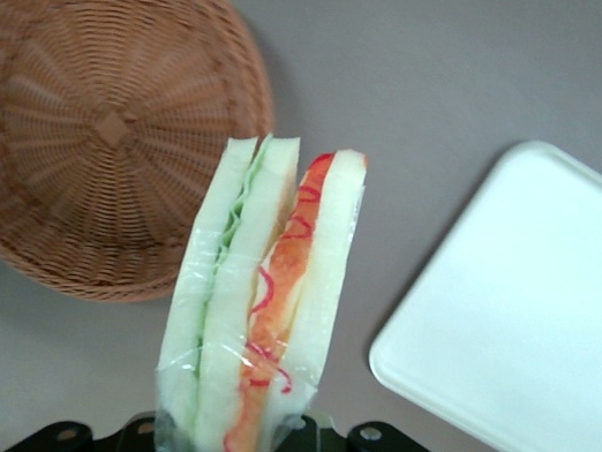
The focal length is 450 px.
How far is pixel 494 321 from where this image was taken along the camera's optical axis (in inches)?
16.91

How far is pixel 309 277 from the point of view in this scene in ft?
0.41

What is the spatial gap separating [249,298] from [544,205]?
1.201 ft

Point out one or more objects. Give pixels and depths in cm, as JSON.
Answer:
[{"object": "sandwich", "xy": [258, 318], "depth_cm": 12.0}]

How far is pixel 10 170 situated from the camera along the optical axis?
0.42m

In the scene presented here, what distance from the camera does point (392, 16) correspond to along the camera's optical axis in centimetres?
38.0

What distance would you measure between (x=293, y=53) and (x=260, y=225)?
0.30 metres

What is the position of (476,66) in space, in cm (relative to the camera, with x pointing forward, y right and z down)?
(38.4, 14.9, -13.5)

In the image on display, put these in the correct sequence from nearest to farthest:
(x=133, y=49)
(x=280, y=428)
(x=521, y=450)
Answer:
(x=280, y=428) < (x=133, y=49) < (x=521, y=450)

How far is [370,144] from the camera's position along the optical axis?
1.325ft

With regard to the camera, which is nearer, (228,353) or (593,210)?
(228,353)

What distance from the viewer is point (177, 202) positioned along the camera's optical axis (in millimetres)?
415

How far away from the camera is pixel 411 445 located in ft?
0.34

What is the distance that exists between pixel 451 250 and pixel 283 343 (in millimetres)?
332

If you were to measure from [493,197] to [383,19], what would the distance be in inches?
7.17

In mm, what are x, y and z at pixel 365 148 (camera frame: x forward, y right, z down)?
(405, 57, -70)

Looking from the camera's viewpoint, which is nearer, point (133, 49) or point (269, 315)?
point (269, 315)

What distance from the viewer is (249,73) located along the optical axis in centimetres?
34.5
